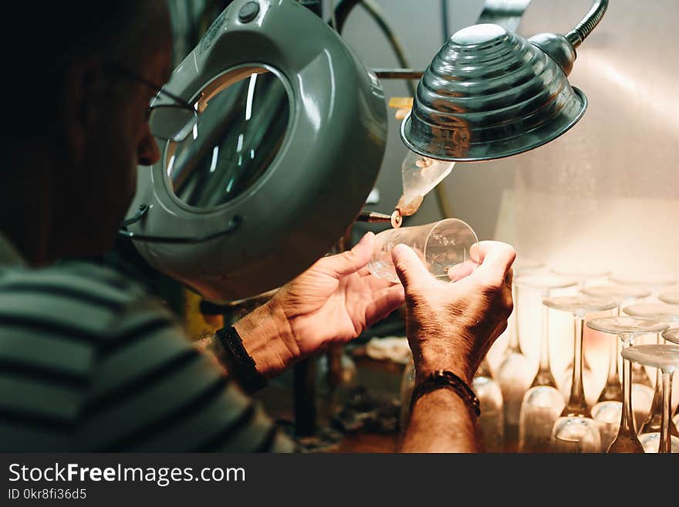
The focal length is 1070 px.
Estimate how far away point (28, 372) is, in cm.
84.0
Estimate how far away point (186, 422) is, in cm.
86.3
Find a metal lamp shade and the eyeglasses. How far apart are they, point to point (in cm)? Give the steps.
Metal lamp shade: at (490, 98), depth ~ 102.7 cm
Eyeglasses: at (165, 113), depth ~ 108.2 cm
Offset in the image plane ~ 32.0 cm
Depth offset = 108.2 - 102.7 = 5.5 cm
Distance = sqrt(offset in the image plane**2 + depth offset**2) = sqrt(32.0**2 + 5.5**2) = 32.5 cm
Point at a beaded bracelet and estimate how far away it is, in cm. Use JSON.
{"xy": [448, 383], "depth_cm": 115.4}
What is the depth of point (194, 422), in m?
0.87
